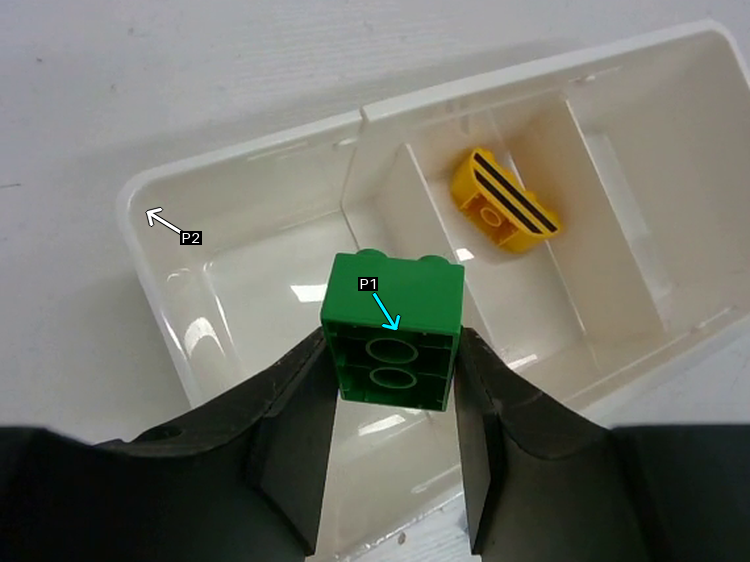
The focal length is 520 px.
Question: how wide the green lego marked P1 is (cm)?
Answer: 3.2 cm

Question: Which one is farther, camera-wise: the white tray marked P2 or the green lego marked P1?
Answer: The more distant is the white tray.

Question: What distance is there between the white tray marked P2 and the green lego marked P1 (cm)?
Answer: Estimated: 10.9 cm.

